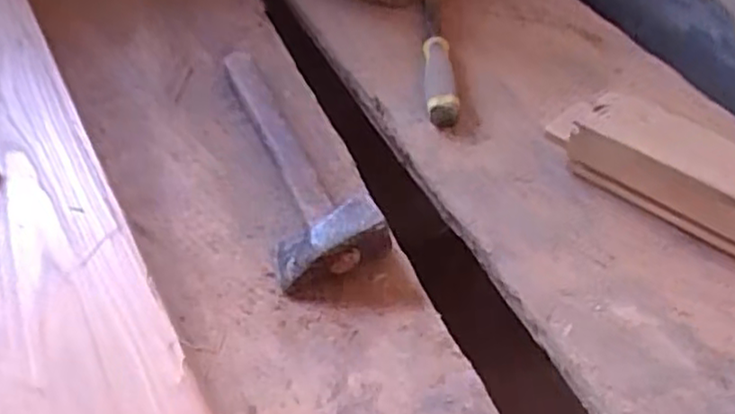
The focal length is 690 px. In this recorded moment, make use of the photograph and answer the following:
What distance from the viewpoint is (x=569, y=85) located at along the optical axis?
2.333 ft

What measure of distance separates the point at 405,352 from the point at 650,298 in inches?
7.54

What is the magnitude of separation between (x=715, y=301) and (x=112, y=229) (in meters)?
0.451

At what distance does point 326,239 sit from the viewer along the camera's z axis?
1.847 feet

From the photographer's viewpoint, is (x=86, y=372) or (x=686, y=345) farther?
(x=686, y=345)

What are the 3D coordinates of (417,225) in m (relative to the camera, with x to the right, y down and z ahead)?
(0.072, 0.026, 0.973)

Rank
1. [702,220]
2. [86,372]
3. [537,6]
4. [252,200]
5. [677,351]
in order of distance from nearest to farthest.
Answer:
[86,372]
[677,351]
[702,220]
[252,200]
[537,6]

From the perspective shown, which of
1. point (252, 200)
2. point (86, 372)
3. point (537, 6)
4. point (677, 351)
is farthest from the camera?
point (537, 6)

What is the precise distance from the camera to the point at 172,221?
63.9cm

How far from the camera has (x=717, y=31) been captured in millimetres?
759

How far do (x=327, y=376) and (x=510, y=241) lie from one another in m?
0.188

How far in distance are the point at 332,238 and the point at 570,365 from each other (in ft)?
0.677

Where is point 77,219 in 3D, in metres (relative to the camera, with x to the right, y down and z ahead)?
(-0.217, 0.009, 0.526)

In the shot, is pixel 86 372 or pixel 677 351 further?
pixel 677 351

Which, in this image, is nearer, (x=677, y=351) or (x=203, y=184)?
(x=677, y=351)

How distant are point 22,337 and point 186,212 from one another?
206 millimetres

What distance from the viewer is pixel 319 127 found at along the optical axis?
702 mm

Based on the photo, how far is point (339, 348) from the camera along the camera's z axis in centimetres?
52.3

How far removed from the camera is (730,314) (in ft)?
1.639

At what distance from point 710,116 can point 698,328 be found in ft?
0.909

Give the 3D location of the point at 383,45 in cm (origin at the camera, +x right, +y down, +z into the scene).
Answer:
(2.2, -21.5, 90.1)

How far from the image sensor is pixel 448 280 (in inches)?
39.44

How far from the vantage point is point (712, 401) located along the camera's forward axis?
0.458 meters
